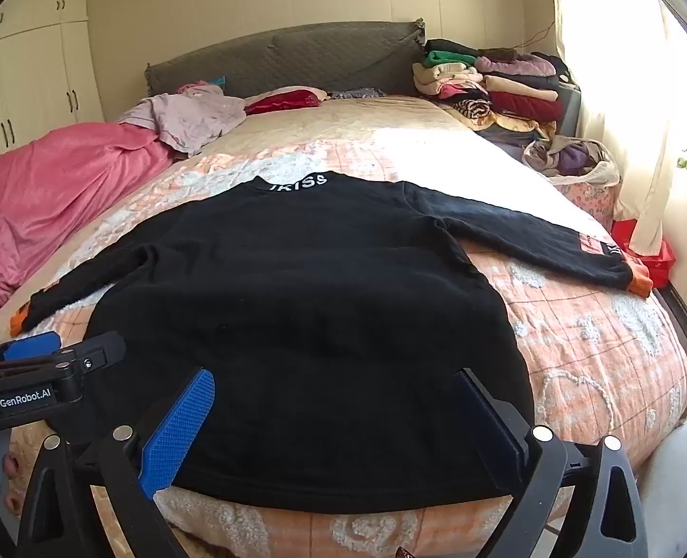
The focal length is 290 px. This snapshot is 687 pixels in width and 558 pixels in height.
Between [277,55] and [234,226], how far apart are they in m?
1.957

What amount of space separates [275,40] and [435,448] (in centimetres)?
232.4

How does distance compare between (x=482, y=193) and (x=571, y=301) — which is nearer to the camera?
(x=571, y=301)

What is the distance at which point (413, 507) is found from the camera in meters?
0.142

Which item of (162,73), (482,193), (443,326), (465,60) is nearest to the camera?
(443,326)

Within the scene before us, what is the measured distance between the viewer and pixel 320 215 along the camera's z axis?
1.253ft

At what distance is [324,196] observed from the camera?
421 mm

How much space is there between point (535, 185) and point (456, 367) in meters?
0.482

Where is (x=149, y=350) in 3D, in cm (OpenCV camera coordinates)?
(-17.4, 6.4, 21.6)

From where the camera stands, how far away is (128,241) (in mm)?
369

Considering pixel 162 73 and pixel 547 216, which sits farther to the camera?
pixel 162 73

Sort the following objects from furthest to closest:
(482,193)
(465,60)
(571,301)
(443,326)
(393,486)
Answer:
(465,60), (482,193), (571,301), (443,326), (393,486)

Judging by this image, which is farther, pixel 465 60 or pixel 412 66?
pixel 412 66

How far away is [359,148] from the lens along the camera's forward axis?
0.658 metres

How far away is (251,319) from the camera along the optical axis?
0.227 meters

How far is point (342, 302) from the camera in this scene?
231 mm

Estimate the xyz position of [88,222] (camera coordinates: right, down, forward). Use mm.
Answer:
(-674, -159, 547)

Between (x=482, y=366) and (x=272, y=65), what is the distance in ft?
7.245

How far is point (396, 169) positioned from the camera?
0.521 metres

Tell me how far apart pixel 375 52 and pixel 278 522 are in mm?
2257

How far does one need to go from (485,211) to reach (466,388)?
339 millimetres

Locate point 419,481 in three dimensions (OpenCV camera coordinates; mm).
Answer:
(50, 128, 149)

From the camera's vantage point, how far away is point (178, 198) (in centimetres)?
52.1
